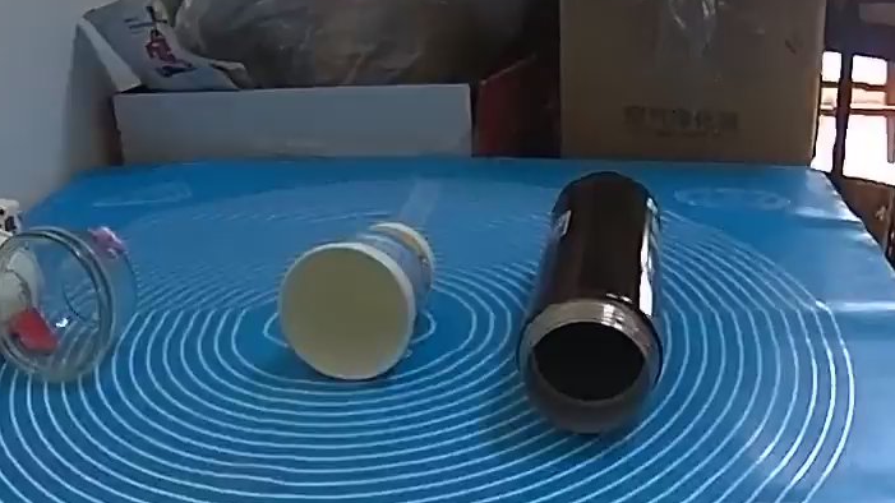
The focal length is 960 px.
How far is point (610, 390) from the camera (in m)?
0.410
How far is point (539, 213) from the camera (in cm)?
70.0
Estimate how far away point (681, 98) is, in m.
0.842
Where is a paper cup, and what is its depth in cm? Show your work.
Location: (355, 295)
Edges: (289, 271), (417, 319)
Size in pixels = √((417 - 289)² + (319 - 271)²) = 137 px
Real size ≈ 6.9 cm
Distance = focal length × real size / size in pixels = 960 × 6.9 / 137 = 48.4 cm
